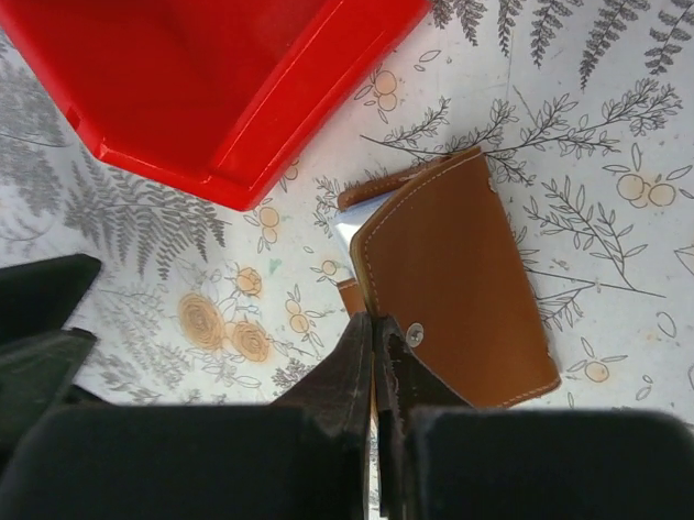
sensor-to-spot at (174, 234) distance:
0.30 m.
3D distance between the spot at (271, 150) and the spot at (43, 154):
0.23 m.
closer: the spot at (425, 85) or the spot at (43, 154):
The spot at (425, 85).
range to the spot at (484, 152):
0.19 m.
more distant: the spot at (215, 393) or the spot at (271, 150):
The spot at (215, 393).
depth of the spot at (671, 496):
0.03 m.
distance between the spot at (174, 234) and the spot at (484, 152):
0.20 m.
